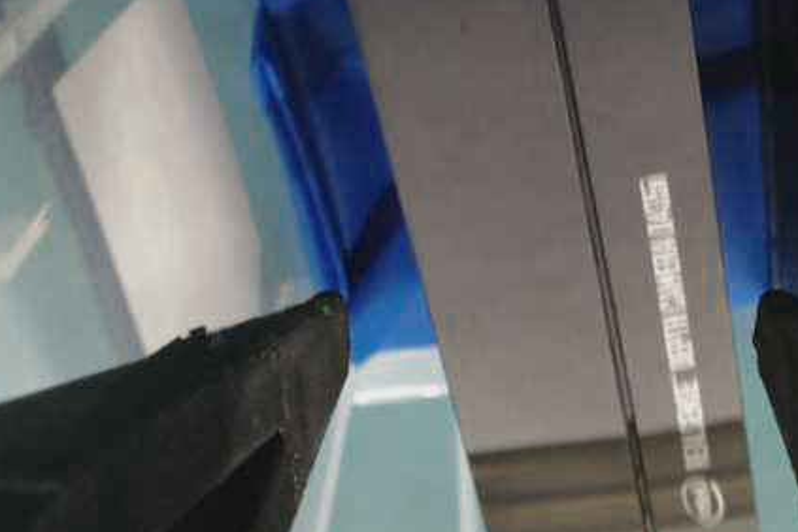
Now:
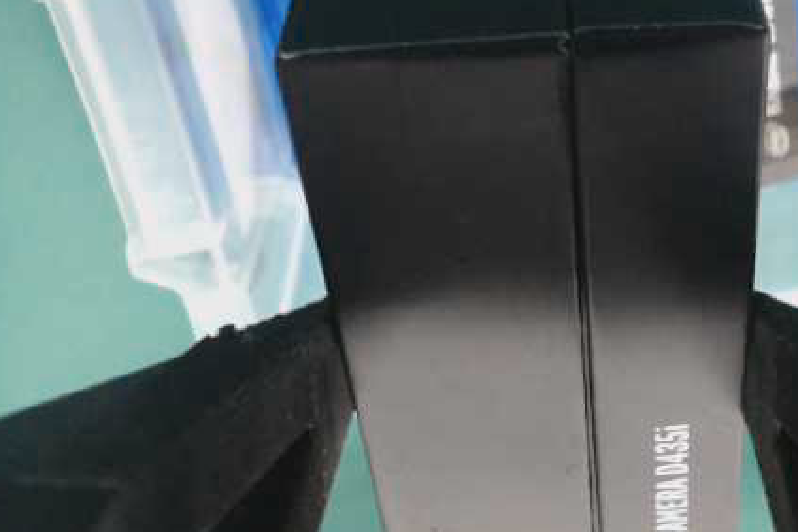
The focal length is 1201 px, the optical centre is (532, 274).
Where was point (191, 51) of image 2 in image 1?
[141, 330]
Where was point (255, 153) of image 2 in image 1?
hidden
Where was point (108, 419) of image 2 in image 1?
on the gripper
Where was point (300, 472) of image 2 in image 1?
on the gripper
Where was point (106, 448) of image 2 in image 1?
on the gripper
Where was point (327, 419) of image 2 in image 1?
on the gripper
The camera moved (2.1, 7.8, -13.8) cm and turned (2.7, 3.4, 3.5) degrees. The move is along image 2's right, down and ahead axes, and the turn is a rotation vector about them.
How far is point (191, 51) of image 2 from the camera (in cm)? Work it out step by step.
In image 1: (141, 330)
Lens distortion: small
Without the rotation = (141, 330) rotated by (-2.7, -3.4, -3.5) degrees = (65, 415)
Parallax in y = 415 - 51 = 364 px
Pixels from centre = 415 - 274 = 141 px
Depth = (focal length × move down - pixels from centre × move ahead) / parallax = (1201 × 7.8 - 141 × (-13.8)) / 364 = (9367.8 - (-1945.8)) / 364 = 11313.6 / 364 = 31.1 cm
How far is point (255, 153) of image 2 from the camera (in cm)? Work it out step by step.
In image 1: hidden, so can't triangulate
Depth ≈ 36.5 cm
